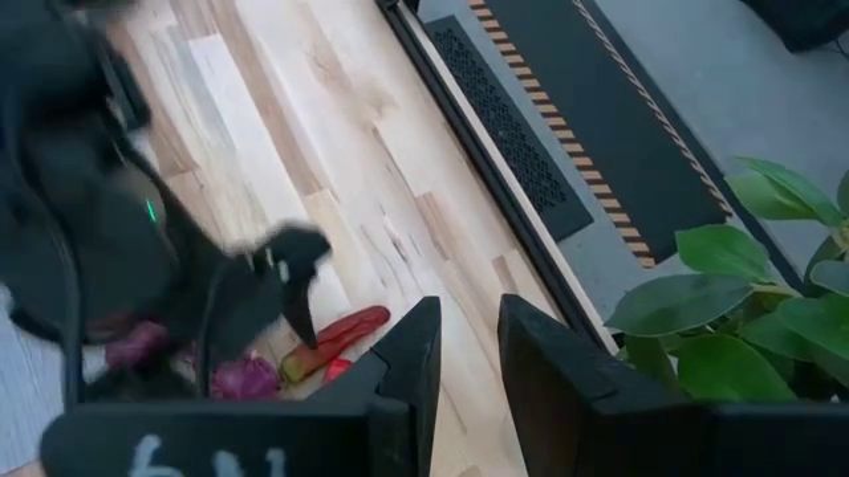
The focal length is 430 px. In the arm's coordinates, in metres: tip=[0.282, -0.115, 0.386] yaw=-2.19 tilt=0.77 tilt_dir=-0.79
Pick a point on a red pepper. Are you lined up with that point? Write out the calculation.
Red pepper: at (358, 325)
Where the gripper would land, going straight down: (379, 395)
Offset right in the picture ≈ -0.027 m
Offset up in the picture ≈ 0.072 m
Picture right, in the arm's axes = (cos(yaw), sin(yaw)) = (cos(-2.19), sin(-2.19)) = (-0.580, -0.814)
Picture up, in the arm's axes = (-sin(yaw), cos(yaw)) = (0.814, -0.580)
Move = offset right · picture right + offset up · picture up = -0.027 · (-0.580, -0.814) + 0.072 · (0.814, -0.580) = (0.074, -0.020) m
Target = tip + move = (0.282, -0.115) + (0.074, -0.020) = (0.356, -0.135) m
Distance to move = √(0.074² + (-0.020)²) = 0.077 m
Lined up (within 0.02 m)? 0.077 ≥ 0.02, so no
